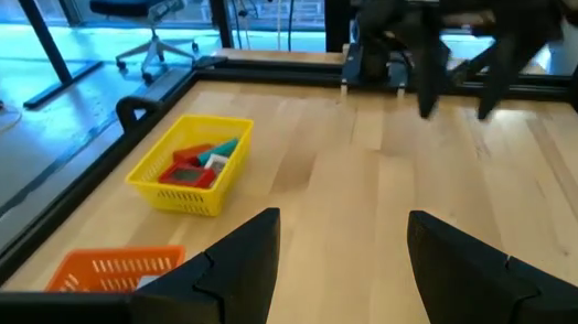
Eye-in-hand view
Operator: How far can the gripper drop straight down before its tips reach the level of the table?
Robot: About 24.3 cm.
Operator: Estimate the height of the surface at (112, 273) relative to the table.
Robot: About 2.9 cm.
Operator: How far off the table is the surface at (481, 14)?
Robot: About 24.7 cm.
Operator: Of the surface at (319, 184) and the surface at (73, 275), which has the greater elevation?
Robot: The surface at (73, 275).
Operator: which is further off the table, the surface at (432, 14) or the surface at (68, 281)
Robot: The surface at (432, 14).
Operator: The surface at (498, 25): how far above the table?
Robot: About 24.3 cm.
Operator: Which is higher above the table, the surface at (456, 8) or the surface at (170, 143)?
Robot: The surface at (456, 8).
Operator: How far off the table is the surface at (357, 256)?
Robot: About 0.0 cm.
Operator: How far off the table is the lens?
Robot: About 32.6 cm.
